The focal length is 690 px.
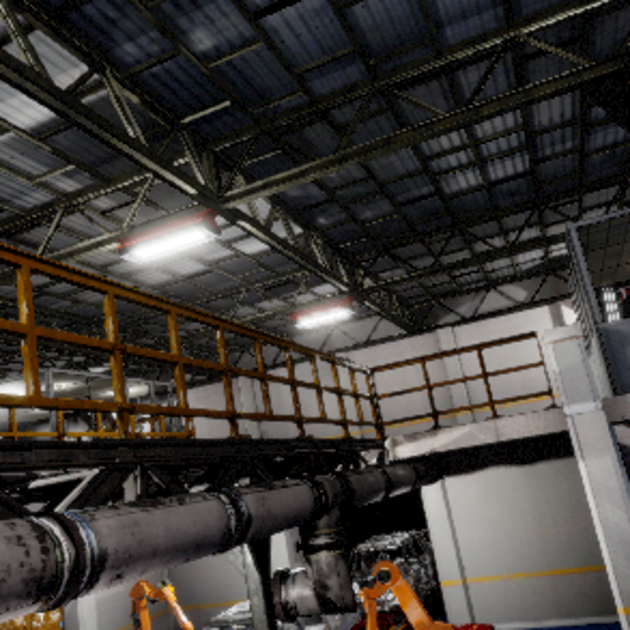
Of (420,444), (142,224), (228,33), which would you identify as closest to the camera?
(228,33)

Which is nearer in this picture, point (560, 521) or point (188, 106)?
point (188, 106)

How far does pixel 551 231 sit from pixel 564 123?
6.96m

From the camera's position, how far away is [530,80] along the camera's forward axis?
444 inches

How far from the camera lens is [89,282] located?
210 inches

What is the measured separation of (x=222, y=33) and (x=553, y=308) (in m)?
17.8

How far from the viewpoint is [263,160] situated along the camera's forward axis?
1205cm

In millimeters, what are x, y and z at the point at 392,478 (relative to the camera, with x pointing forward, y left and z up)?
(10457, -1115, -2444)

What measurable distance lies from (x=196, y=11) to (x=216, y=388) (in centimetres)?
2047

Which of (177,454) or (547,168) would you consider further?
(547,168)

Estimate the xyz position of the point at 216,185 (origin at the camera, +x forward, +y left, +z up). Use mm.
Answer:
(10788, 1600, 2046)

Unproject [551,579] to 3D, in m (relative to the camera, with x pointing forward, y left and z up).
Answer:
(14.81, -4.84, -5.49)

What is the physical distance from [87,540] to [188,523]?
1.09 m

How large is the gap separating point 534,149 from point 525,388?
11.4m

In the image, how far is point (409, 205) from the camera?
1558cm

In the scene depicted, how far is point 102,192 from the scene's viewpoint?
38.1 ft

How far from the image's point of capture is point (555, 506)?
1501 cm

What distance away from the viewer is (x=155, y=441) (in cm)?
557

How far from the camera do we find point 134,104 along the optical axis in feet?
31.5

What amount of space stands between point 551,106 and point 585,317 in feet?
15.3

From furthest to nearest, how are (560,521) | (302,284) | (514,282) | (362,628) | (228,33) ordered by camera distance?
1. (514,282)
2. (302,284)
3. (362,628)
4. (560,521)
5. (228,33)

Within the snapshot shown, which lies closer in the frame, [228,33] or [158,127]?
[228,33]

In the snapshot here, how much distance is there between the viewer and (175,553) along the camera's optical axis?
4586 millimetres
